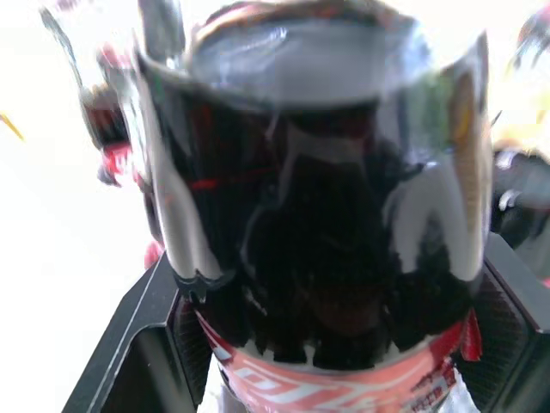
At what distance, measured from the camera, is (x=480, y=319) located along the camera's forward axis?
0.06 metres

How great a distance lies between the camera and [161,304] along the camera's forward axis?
0.199 feet

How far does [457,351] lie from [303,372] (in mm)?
31

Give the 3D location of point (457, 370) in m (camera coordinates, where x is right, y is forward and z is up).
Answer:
(0.037, 0.066, -0.033)

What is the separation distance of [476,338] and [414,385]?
1.5cm

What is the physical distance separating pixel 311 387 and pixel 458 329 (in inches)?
1.15

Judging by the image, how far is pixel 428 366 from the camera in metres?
0.06

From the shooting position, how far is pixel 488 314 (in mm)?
63

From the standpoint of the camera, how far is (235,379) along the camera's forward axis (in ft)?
0.21

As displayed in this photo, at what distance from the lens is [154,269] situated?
2.72 inches

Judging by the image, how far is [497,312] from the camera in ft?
0.20

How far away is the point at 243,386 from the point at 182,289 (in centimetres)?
2.2

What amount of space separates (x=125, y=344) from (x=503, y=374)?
0.216 ft

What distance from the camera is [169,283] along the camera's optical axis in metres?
0.06

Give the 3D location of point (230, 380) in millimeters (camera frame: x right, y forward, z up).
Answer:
(-8, 67, -35)

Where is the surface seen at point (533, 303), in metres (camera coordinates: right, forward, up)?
(0.045, 0.057, -0.017)

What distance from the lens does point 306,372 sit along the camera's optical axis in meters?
0.06

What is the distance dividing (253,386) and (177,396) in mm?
15
